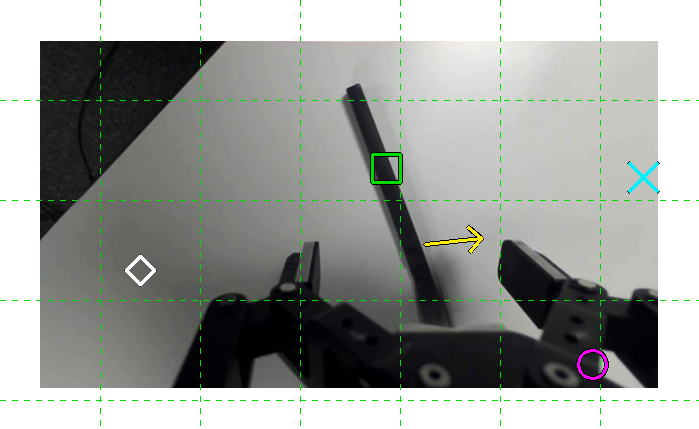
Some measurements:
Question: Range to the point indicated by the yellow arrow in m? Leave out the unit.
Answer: 0.221

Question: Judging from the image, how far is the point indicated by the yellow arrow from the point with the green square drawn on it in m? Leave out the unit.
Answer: 0.075

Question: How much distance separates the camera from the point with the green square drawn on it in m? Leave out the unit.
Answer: 0.208

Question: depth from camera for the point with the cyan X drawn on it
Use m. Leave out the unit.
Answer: 0.205

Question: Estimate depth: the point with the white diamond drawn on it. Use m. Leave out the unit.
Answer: 0.246

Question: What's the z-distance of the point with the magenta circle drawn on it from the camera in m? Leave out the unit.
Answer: 0.074

